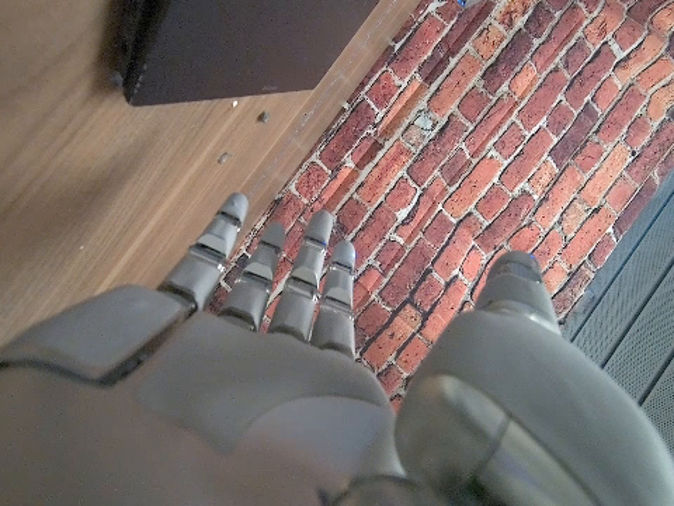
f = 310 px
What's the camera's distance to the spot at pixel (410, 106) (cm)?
Judging by eye, the spot at pixel (410, 106) is 85.9 centimeters from the camera.
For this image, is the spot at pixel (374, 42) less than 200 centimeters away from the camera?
Yes
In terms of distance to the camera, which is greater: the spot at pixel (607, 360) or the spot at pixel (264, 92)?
Out of the spot at pixel (607, 360) and the spot at pixel (264, 92), the one further from the camera is the spot at pixel (607, 360).
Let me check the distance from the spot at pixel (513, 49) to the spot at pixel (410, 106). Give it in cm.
The distance separating the spot at pixel (513, 49) and the spot at pixel (410, 106) is roughly 31.8 centimeters.
